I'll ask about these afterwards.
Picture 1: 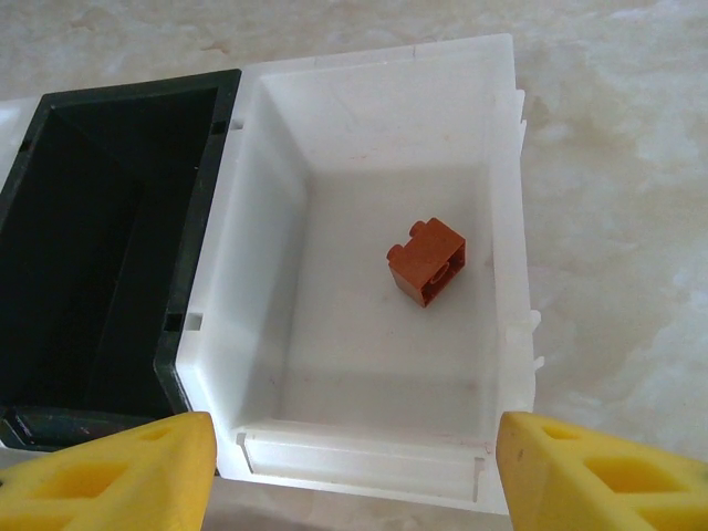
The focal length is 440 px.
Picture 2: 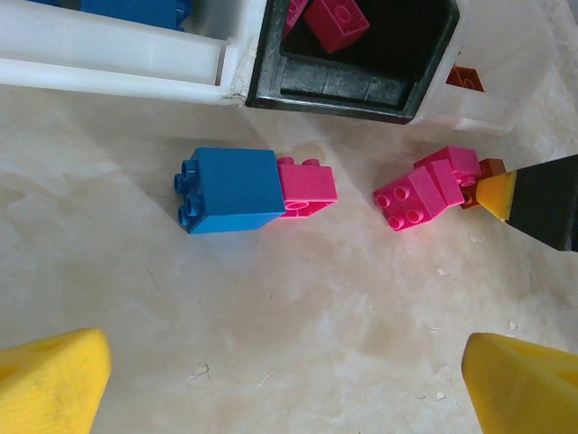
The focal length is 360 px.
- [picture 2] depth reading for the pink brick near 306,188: 175 millimetres.
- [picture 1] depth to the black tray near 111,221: 267 millimetres.
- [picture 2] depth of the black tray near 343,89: 200 millimetres.
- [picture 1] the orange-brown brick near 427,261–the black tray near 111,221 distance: 198 millimetres.
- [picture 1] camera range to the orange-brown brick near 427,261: 195 millimetres.
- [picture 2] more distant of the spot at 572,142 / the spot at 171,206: The spot at 572,142.
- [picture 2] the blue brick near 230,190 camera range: 155 millimetres.
